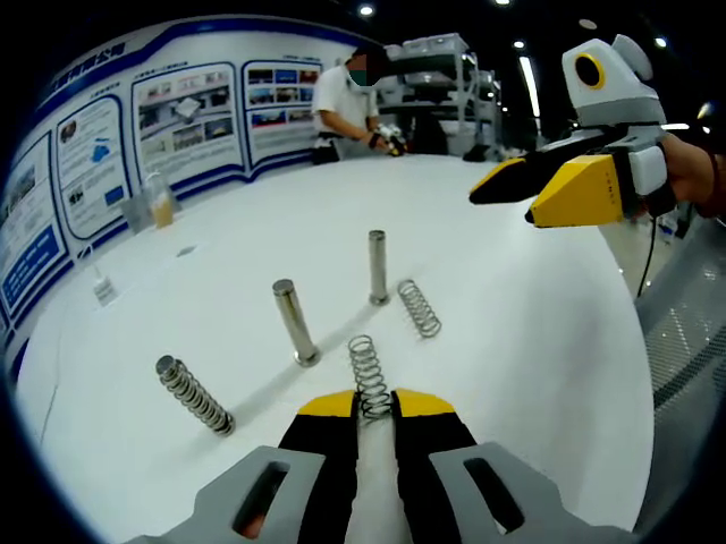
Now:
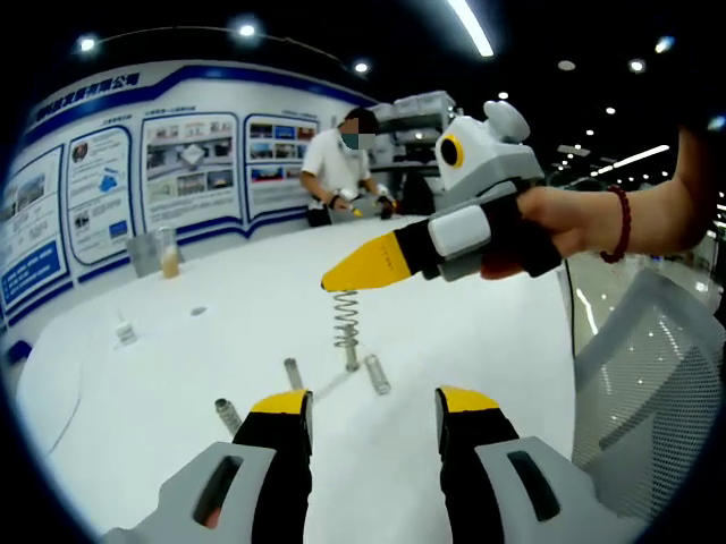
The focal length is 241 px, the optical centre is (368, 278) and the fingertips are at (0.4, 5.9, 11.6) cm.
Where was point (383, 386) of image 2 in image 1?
[430, 325]
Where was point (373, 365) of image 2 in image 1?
[411, 295]
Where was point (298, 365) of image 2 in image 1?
[297, 292]
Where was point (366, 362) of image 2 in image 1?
[400, 290]
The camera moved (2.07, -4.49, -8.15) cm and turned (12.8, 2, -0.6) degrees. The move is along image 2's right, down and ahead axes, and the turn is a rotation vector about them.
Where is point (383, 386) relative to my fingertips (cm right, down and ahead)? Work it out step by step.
Match in image 1: (430, 325)
Lens distortion: small
Corrected for the turn = (430, 325) rotated by (-12.8, -2, 0.6) degrees = (424, 384)
Shift in x = 424 - 383 = 41 px
Pixels from centre = 424 - 368 = 56 px
Depth = (focal length · move right - pixels from centre · move ahead) / shift = (241 · 2.07 - 56 · (-8.15)) / 41 = (498.87 - (-456.4)) / 41 = 955.27 / 41 = 23.3 cm
Right of the camera ≈ 1.5 cm
Down from the camera ≈ 11.3 cm
Offset = (right, down, depth) - fingertips = (1.5, 11.3, 23.3) - (0.4, 5.9, 11.6) = (1.1, 5.4, 11.7) cm
Is that point where the fingertips would close? no
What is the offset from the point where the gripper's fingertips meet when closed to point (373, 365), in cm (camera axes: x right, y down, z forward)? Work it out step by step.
Match in image 1: (411, 295)
Lens distortion: small
Corrected for the turn = (411, 295) rotated by (-12.8, -2, 0.6) degrees = (403, 351)
Shift in x = 403 - 373 = 30 px
Pixels from centre = 403 - 368 = 35 px
Depth = (focal length · move right - pixels from centre · move ahead) / shift = (241 · 2.07 - 35 · (-8.15)) / 30 = (498.87 - (-285.25)) / 30 = 784.12 / 30 = 26.1 cm
Right of the camera ≈ 0.6 cm
Down from the camera ≈ 9.9 cm
Offset = (right, down, depth) - fingertips = (0.6, 9.9, 26.1) - (0.4, 5.9, 11.6) = (0.2, 4.0, 14.5) cm
Is that point where the fingertips would close? no
